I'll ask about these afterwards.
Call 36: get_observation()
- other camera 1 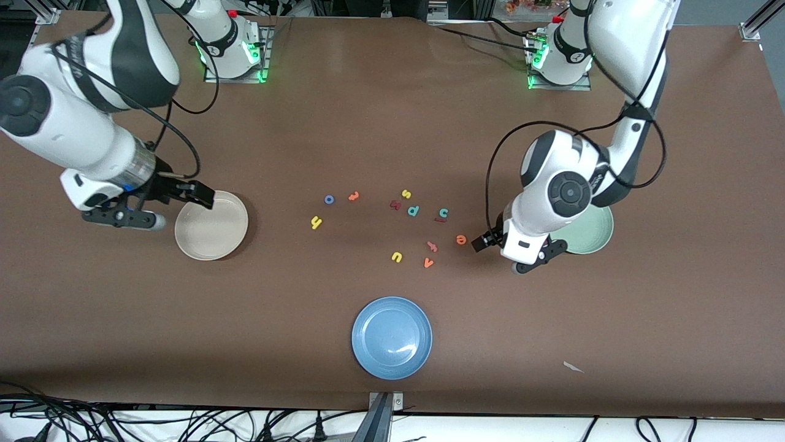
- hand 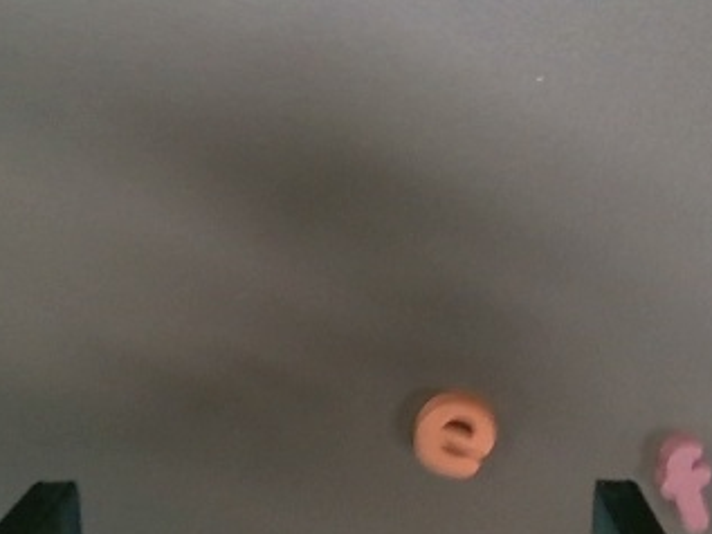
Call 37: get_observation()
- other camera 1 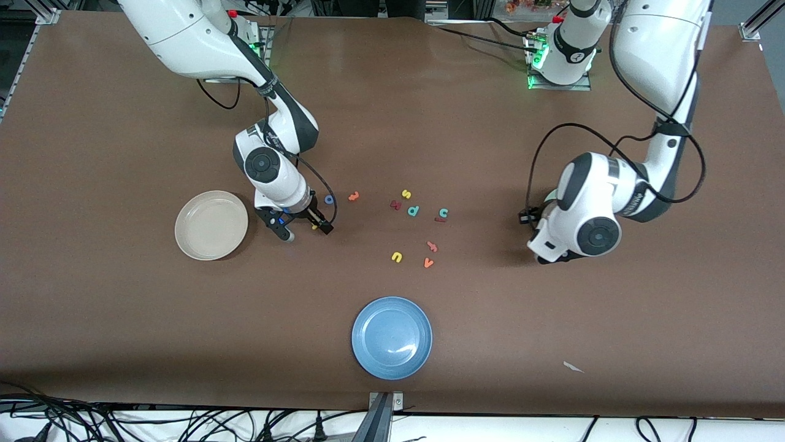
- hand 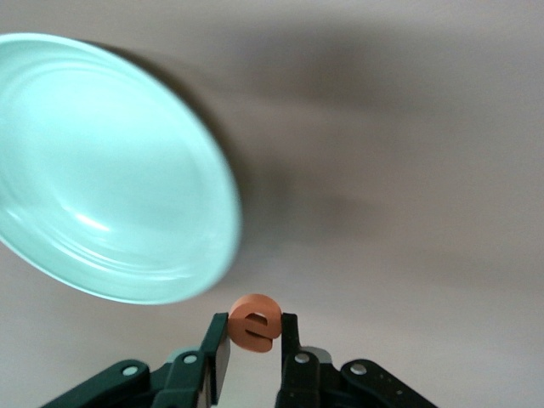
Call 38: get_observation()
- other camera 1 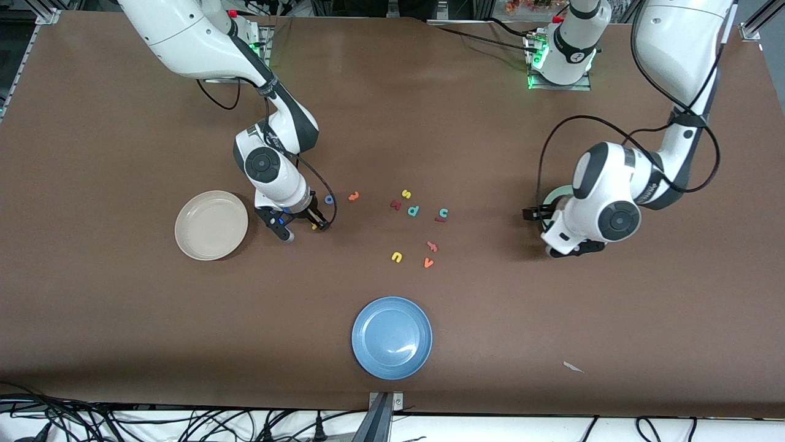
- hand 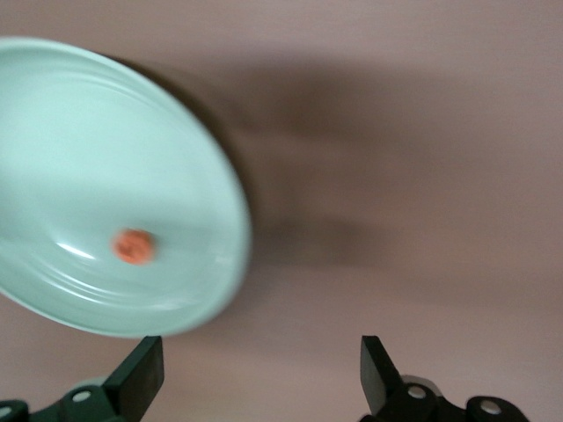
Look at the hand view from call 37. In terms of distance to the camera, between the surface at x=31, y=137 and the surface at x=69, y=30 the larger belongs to the surface at x=31, y=137.
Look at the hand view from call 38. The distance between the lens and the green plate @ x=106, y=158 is 0.207 m.
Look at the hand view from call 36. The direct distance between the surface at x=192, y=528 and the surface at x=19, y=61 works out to 0.161 m.
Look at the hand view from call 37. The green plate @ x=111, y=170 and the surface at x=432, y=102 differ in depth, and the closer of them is the surface at x=432, y=102.
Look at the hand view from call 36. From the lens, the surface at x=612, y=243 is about 0.271 m away.
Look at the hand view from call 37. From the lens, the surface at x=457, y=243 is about 0.225 m away.
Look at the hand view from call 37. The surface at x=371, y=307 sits 0.270 m from the camera.
